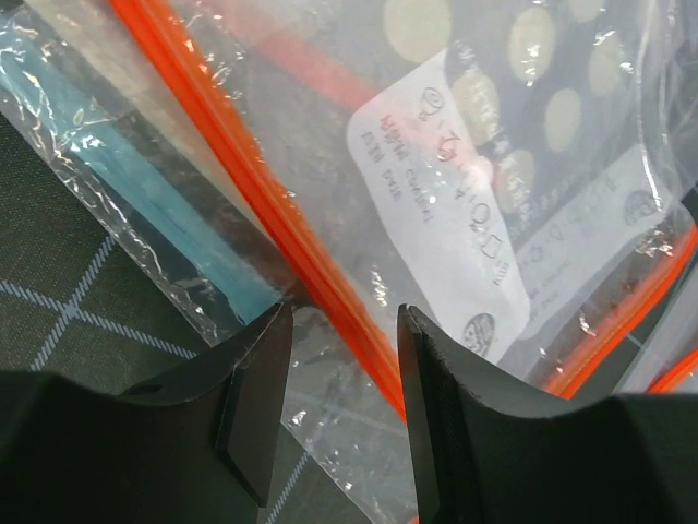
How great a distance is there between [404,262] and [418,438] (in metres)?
0.089

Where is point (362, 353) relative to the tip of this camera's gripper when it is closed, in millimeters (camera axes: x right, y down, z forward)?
(8, 18, 21)

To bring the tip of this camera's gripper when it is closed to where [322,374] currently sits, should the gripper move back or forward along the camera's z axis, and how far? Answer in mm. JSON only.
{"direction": "forward", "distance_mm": 23}

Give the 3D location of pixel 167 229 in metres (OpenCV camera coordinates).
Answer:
(-0.058, -0.010, 0.134)

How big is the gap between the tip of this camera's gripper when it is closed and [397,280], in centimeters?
3.8

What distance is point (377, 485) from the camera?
19.8 cm

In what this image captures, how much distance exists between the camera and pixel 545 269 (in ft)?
0.728

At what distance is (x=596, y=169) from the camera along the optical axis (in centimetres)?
22.5

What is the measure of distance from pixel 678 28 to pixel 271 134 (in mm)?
244

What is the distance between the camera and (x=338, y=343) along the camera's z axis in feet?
0.566

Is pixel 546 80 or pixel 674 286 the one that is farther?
pixel 674 286

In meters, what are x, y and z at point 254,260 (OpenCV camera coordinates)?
(-0.033, 0.000, 0.148)

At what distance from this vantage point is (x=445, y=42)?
0.164 metres

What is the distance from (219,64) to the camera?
127 millimetres

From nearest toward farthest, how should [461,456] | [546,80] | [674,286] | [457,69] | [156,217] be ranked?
1. [461,456]
2. [156,217]
3. [457,69]
4. [546,80]
5. [674,286]

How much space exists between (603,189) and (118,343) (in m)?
0.243

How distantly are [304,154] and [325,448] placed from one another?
0.121 meters

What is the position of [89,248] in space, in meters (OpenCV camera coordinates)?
(-0.079, -0.004, 0.129)

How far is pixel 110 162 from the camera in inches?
4.75

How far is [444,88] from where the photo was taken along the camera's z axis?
0.553 feet

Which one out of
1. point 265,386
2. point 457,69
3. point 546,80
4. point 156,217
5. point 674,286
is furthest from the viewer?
point 674,286

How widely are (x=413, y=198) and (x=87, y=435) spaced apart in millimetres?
149

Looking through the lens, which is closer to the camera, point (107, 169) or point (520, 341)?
point (107, 169)

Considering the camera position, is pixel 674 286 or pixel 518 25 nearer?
pixel 518 25

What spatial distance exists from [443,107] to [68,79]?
0.127 m

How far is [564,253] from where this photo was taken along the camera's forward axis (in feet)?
0.742

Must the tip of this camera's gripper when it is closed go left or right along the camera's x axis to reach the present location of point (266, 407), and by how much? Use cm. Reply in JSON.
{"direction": "left", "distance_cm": 1.8}
